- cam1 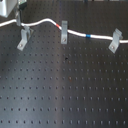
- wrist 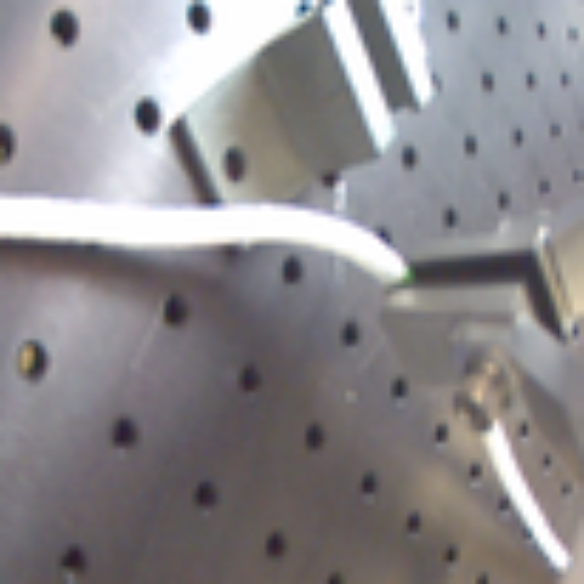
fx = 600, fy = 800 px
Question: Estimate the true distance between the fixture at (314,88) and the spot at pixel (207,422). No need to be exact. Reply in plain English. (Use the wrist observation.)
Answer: They're about 0.07 m apart.

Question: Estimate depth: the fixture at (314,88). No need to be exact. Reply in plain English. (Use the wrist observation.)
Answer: It's 0.14 m away.

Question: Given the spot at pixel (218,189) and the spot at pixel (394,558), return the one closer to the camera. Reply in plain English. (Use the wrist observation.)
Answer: It's the spot at pixel (218,189).

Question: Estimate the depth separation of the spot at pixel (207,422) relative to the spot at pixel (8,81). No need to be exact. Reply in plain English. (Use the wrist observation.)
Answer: About 0.03 m.

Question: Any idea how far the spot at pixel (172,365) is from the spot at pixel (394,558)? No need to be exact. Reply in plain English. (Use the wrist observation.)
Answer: roughly 0.09 m

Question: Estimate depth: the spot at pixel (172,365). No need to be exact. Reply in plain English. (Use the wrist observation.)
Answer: Maybe 0.14 m.

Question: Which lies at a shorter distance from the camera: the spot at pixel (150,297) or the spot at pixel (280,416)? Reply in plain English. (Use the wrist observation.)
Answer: The spot at pixel (150,297) is closest.

